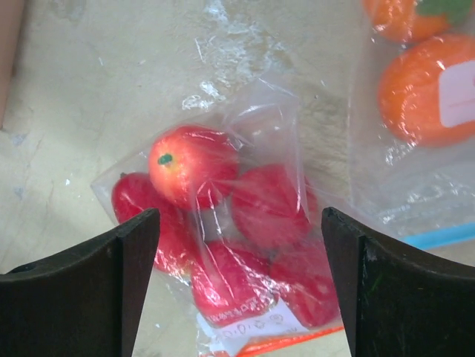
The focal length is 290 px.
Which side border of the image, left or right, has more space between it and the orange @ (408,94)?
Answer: Left
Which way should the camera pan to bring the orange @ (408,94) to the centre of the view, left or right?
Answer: Right
